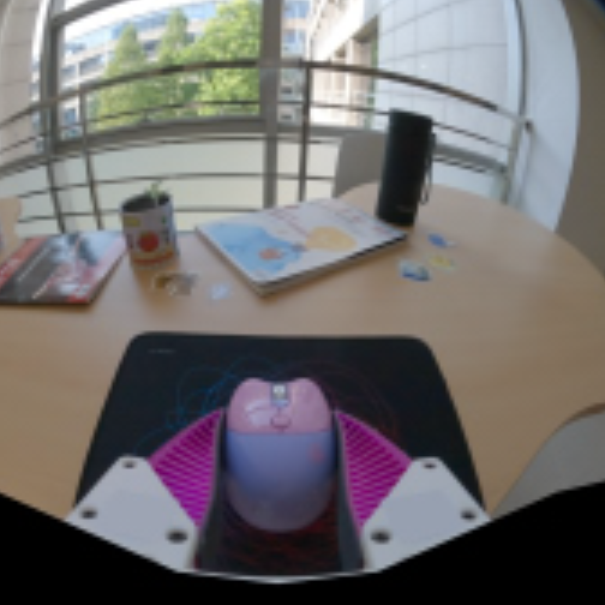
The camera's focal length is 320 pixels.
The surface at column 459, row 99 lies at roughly 128.8 cm from the camera.
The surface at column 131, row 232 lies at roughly 35.1 cm from the camera.
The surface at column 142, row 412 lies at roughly 22.2 cm from the camera.
